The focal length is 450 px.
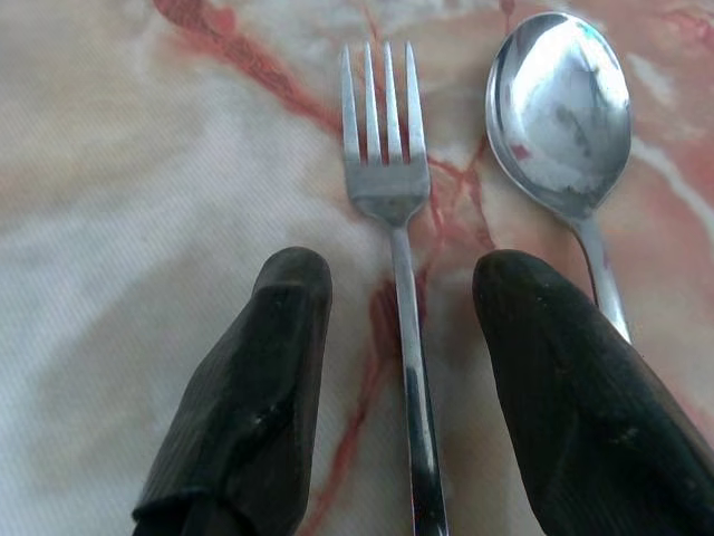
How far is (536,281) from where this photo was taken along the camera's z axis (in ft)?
0.266

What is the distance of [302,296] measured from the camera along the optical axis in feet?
0.252

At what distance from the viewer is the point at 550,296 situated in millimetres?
76

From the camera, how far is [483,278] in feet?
0.305

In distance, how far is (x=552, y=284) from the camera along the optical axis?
8.0cm

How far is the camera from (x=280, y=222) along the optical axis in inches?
4.58

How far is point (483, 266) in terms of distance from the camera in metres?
0.095

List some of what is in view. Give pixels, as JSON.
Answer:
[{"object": "silver spoon", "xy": [555, 106]}, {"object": "silver fork", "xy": [391, 190]}]
